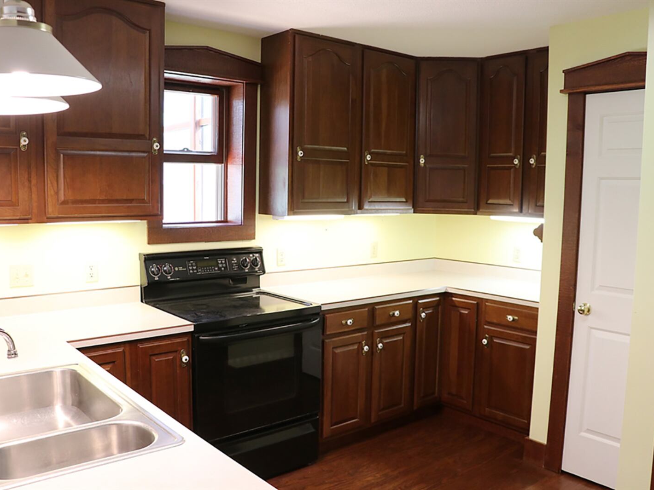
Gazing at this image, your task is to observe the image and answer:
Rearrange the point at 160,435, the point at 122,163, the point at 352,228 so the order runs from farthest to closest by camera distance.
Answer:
the point at 352,228, the point at 122,163, the point at 160,435

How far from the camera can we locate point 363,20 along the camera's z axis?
3.30 m

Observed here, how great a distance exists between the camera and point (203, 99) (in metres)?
3.62

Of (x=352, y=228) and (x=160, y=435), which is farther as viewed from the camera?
(x=352, y=228)

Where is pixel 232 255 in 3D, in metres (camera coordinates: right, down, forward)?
(-0.54, 0.06, 3.63)

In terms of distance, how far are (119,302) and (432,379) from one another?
6.57 feet

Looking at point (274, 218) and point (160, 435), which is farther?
point (274, 218)

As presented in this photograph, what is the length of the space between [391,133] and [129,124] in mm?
1709

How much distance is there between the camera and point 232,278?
11.9 ft

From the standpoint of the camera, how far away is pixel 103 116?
283 centimetres

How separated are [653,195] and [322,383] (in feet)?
6.43

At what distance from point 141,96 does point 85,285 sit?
0.98 meters

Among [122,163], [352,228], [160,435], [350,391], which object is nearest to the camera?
[160,435]

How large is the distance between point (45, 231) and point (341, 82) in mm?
1785

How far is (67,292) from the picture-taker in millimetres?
3127

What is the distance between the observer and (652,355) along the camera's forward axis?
2.27m

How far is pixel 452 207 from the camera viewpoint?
4.20 metres

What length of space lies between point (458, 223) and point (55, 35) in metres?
3.01

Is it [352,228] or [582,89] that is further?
[352,228]

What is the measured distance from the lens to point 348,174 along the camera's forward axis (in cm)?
379

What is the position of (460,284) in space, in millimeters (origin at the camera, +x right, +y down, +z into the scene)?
(856, 254, 4116)

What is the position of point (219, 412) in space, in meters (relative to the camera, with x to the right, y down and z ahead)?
(-0.51, 0.78, 3.00)

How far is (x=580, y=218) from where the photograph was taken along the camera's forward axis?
127 inches
